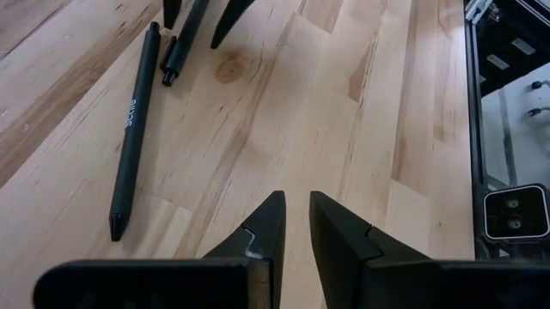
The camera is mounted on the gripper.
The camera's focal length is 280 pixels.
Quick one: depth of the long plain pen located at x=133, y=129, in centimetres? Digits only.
16.3
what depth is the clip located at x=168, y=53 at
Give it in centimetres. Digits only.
19.1
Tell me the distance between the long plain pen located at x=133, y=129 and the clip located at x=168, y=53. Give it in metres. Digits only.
0.063
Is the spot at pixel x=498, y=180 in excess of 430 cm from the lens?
No.
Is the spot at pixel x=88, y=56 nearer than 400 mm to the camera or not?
Yes.
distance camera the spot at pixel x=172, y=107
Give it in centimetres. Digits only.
18.3
